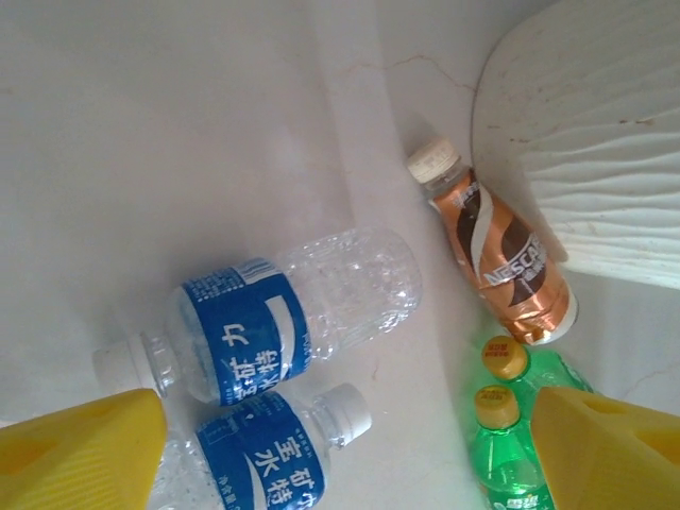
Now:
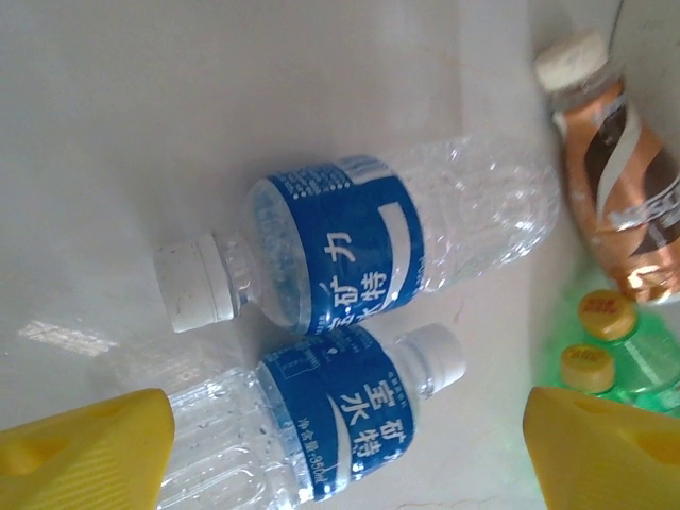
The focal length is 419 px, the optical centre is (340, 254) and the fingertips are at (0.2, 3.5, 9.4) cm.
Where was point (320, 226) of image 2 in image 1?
[218, 321]
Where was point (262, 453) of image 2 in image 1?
[188, 508]
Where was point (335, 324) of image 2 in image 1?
[242, 394]
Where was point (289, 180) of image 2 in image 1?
[196, 286]
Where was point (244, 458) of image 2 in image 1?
out of view
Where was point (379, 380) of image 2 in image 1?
[287, 437]
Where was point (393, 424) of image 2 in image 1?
[301, 473]
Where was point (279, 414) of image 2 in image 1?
[205, 475]
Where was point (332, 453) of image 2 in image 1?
[248, 502]
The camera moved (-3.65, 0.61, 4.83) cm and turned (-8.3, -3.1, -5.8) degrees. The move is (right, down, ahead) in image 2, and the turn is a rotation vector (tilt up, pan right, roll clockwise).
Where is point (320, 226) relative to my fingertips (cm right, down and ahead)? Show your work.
In image 1: (218, 321)
Lens distortion: small
Corrected for the turn = (218, 321) rotated by (8.3, 3.1, 5.8) degrees = (240, 248)
Parallax in x = 240 − 320 = -80 px
Pixels from centre = 240 − 340 = -100 px
Depth = (focal length × move right − pixels from centre × move ahead) / parallax = (419 × (-3.65) − (-100) × 4.83) / (-80) = (-1529.35 − (-483)) / (-80) = -1046.35 / (-80) = 13.1 cm
Right of the camera = (x − centre x) × depth / focal length = (320 − 340) × 13.1 / 419 = -0.6 cm
Down from the camera = (y − centre y) × depth / focal length = (226 − 254) × 13.1 / 419 = -0.9 cm
From the fingertips = (right, down, depth) − fingertips = (-0.6, -0.9, 13.1) − (0.2, 3.5, 9.4) = (-0.8, -4.4, 3.7) cm
Between the fingers? no
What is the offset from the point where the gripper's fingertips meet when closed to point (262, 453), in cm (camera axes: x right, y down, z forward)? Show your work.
In image 1: (188, 508)
Lens distortion: small
Corrected for the turn = (188, 508) rotated by (8.3, 3.1, 5.8) degrees = (203, 414)
Parallax in x = 203 − 262 = -59 px
Pixels from centre = 203 − 340 = -137 px
Depth = (focal length × move right − pixels from centre × move ahead) / parallax = (419 × (-3.65) − (-137) × 4.83) / (-59) = (-1529.35 − (-661.71)) / (-59) = -867.64 / (-59) = 14.7 cm
Right of the camera = (x − centre x) × depth / focal length = (262 − 340) × 14.7 / 419 = -2.7 cm
Down from the camera = (y − centre y) × depth / focal length = (453 − 254) × 14.7 / 419 = 7.0 cm
From the fingertips = (right, down, depth) − fingertips = (-2.7, 7.0, 14.7) − (0.2, 3.5, 9.4) = (-2.9, 3.5, 5.3) cm
Between the fingers? no
